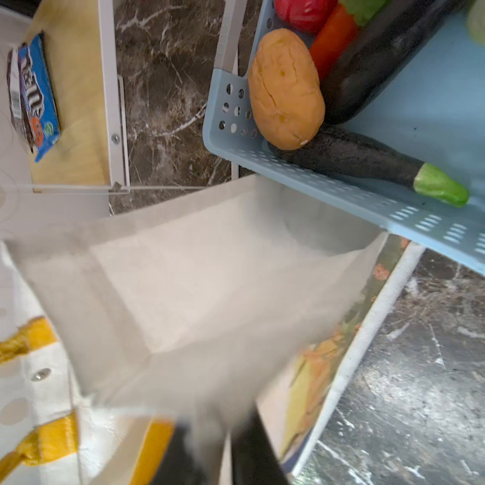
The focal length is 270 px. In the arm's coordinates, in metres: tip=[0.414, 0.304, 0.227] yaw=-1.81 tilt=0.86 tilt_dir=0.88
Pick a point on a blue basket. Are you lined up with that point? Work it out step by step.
Blue basket: at (463, 113)
Spot straight below the gripper: (375, 286)
Offset right in the picture ≈ 0.041 m
Offset up in the picture ≈ 0.120 m
Picture right, in the arm's axes = (cos(yaw), sin(yaw)) = (cos(-1.81), sin(-1.81)) = (-0.237, -0.972)
Picture up, in the arm's axes = (-sin(yaw), cos(yaw)) = (0.972, -0.237)
Move = offset right · picture right + offset up · picture up = 0.041 · (-0.237, -0.972) + 0.120 · (0.972, -0.237) = (0.107, -0.068) m
New position = tip + move = (0.414, 0.304) + (0.107, -0.068) = (0.521, 0.236) m
Length of the move = √(0.107² + (-0.068)²) = 0.127 m
Lined up (within 0.02 m)? 0.127 ≥ 0.02, so no
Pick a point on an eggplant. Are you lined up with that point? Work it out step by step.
Eggplant: at (409, 21)
Spot straight below the gripper: (375, 286)
Offset right in the picture ≈ 0.016 m
Offset up in the picture ≈ 0.167 m
Picture right, in the arm's axes = (cos(yaw), sin(yaw)) = (cos(-1.81), sin(-1.81)) = (-0.237, -0.972)
Picture up, in the arm's axes = (-sin(yaw), cos(yaw)) = (0.972, -0.237)
Move = offset right · picture right + offset up · picture up = 0.016 · (-0.237, -0.972) + 0.167 · (0.972, -0.237) = (0.159, -0.055) m
New position = tip + move = (0.414, 0.304) + (0.159, -0.055) = (0.573, 0.249) m
Length of the move = √(0.159² + (-0.055)²) = 0.168 m
Lined up (within 0.02 m)? 0.168 ≥ 0.02, so no
